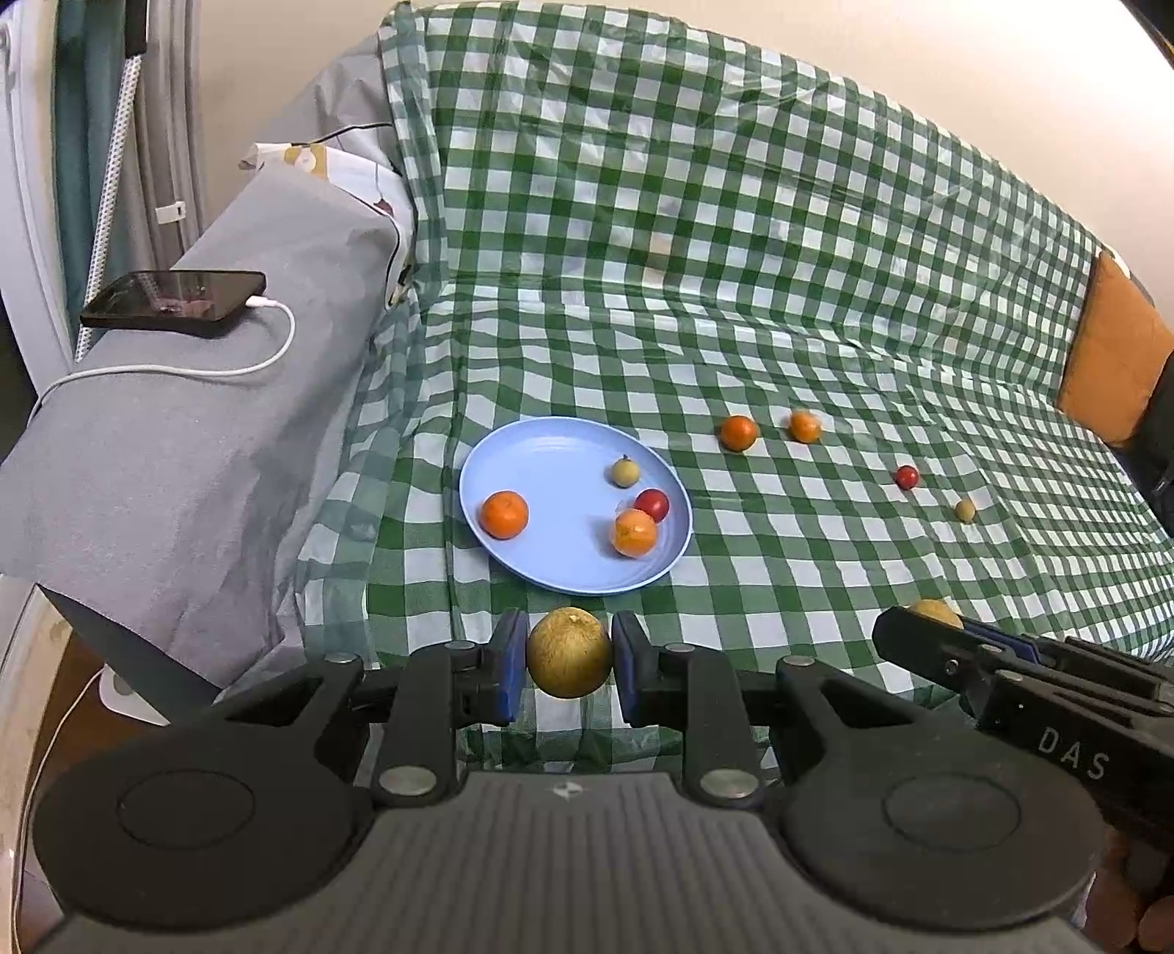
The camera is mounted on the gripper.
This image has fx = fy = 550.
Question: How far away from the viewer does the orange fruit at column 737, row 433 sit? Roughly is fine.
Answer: Depth: 555 millimetres.

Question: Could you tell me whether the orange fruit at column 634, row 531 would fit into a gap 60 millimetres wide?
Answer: Yes

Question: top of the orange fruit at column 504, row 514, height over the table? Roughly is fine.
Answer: Its top is 30 millimetres up.

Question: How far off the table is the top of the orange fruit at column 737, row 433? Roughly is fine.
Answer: It reaches 21 millimetres.

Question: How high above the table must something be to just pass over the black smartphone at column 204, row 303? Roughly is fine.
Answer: Its top is 178 millimetres up.

